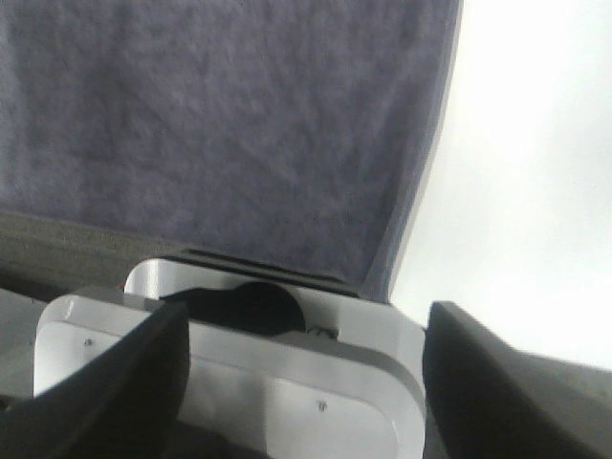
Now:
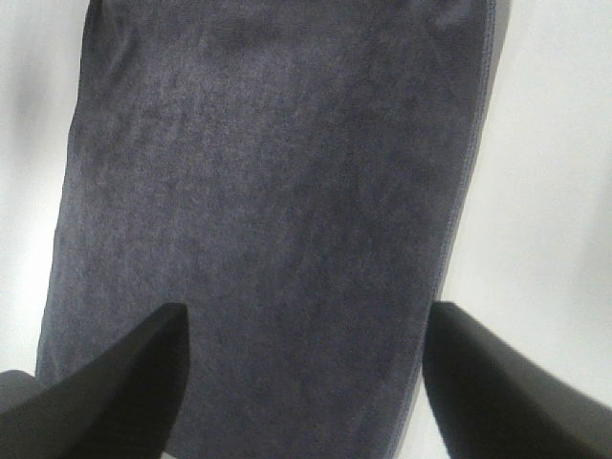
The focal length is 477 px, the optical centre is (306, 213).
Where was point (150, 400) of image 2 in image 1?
on the gripper
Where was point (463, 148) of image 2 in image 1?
out of view
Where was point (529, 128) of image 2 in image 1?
out of view
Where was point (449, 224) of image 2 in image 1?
out of view
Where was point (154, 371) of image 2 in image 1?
on the gripper
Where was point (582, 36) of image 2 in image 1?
out of view
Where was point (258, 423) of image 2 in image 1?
[253, 174]
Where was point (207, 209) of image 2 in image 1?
out of view
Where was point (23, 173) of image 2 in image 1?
out of view
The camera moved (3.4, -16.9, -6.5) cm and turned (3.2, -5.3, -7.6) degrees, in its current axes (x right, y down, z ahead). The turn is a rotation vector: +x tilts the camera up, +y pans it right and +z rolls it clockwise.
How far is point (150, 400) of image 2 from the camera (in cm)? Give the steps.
Match in image 1: it moves with the camera, so can't triangulate
Estimated depth ≈ 9.4 cm
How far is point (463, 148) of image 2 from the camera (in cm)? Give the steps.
Match in image 1: out of view, so can't triangulate
Estimated depth ≈ 30.5 cm
